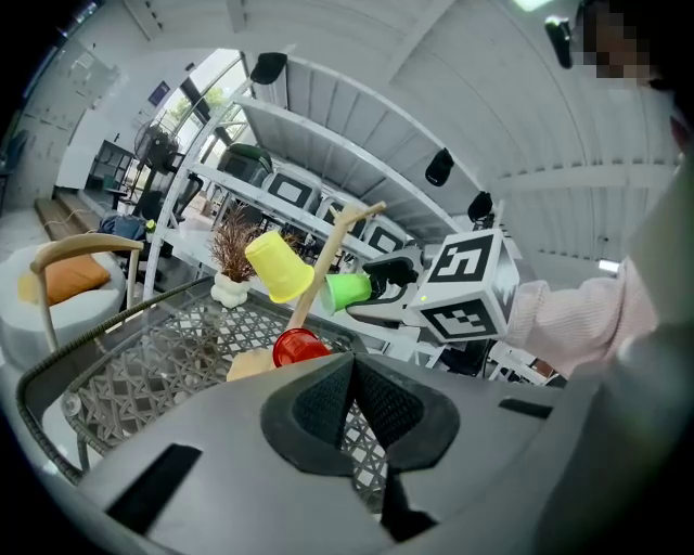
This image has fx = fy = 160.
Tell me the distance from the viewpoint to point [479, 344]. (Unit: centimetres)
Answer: About 161.7 centimetres.
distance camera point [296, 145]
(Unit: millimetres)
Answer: The depth is 854 millimetres.
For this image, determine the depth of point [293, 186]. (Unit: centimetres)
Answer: About 79.5 centimetres.
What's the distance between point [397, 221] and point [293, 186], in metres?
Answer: It's about 0.941 metres.
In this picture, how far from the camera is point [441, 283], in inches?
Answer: Approximately 4.8 inches.
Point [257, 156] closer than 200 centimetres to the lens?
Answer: yep
